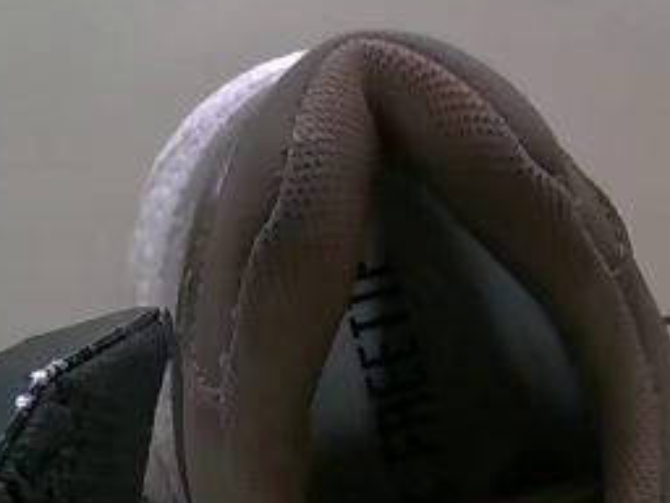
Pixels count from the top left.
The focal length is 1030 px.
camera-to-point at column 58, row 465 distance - 3.0 inches
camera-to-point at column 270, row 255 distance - 4.6 inches
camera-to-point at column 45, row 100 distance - 8.7 inches
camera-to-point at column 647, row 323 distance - 4.8 inches
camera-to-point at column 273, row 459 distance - 4.8 inches
